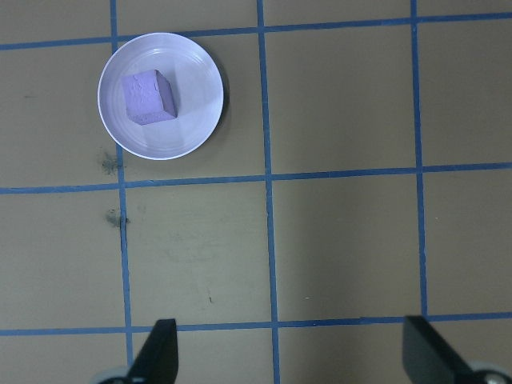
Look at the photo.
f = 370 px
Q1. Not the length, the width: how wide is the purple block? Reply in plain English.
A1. Looks like 7.5 cm.

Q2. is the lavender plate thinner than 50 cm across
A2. Yes.

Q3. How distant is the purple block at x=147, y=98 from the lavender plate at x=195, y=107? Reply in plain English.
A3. I get 8.3 cm.

